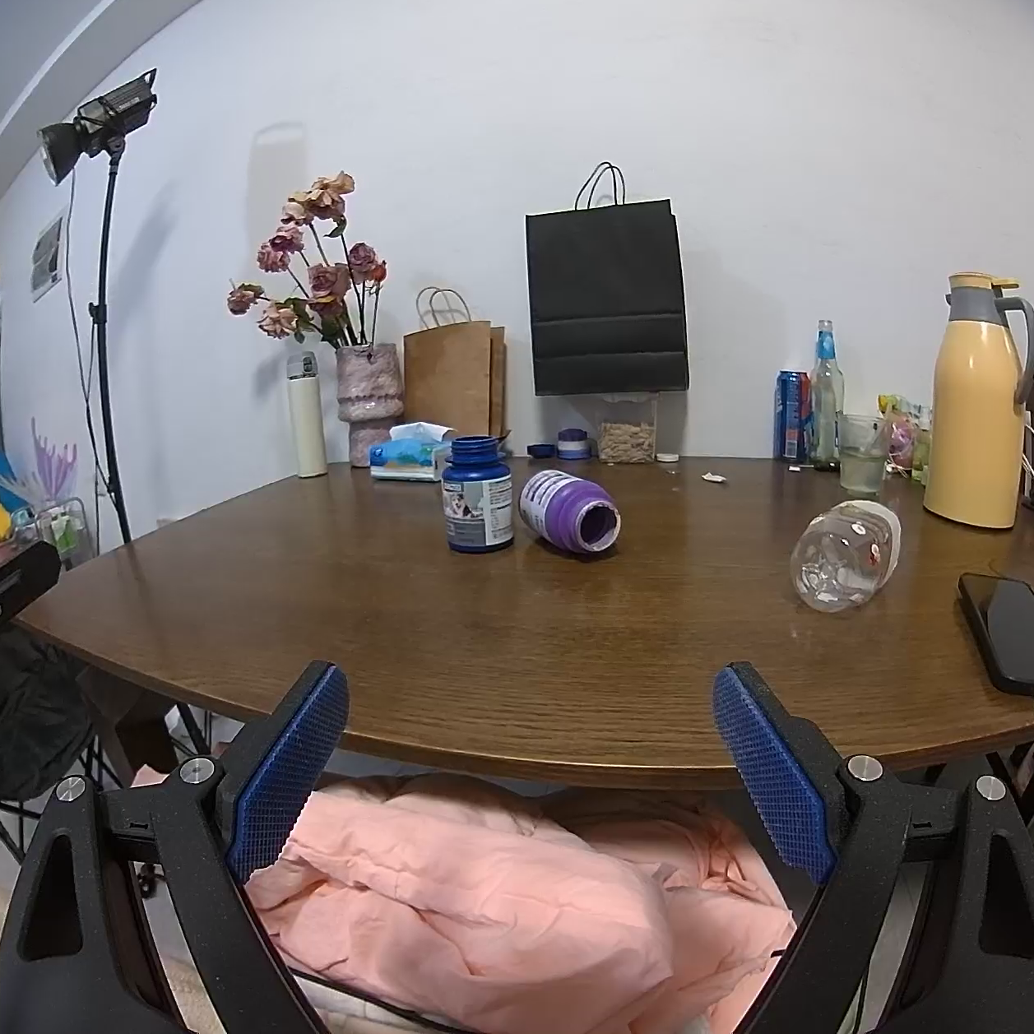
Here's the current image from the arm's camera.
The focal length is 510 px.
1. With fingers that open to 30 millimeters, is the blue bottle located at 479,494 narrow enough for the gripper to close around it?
no
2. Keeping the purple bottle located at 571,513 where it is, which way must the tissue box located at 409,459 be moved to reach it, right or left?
right
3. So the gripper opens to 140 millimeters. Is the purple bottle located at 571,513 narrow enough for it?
yes
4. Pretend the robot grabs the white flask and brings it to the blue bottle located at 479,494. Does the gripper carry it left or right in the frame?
right
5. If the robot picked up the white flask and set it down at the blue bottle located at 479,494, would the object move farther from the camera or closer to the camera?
closer
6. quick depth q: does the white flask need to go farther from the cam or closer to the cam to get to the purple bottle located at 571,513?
closer
